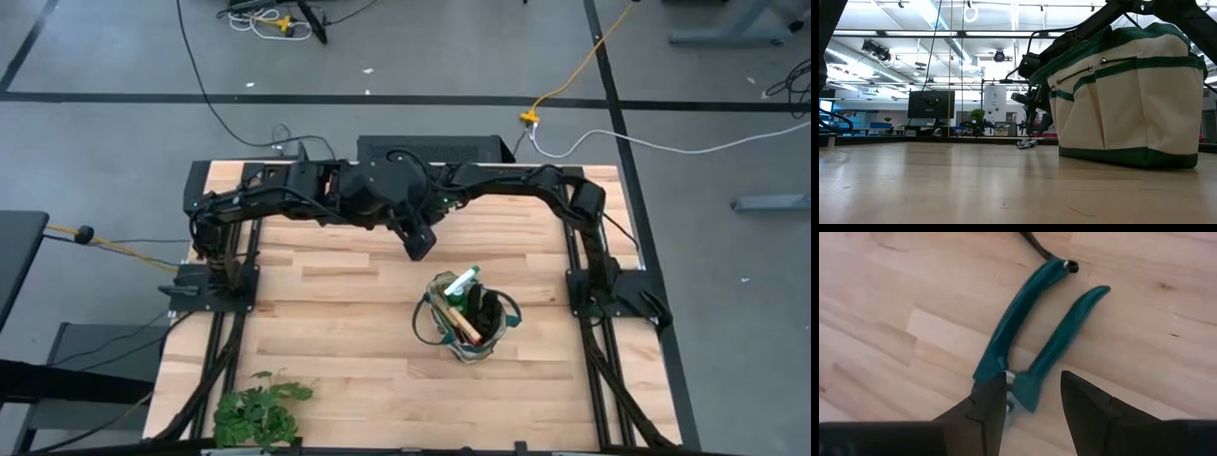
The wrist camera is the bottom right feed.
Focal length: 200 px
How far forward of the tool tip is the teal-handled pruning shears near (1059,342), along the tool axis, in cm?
around 2.3 cm
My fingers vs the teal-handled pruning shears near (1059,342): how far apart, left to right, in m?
right 0.016 m
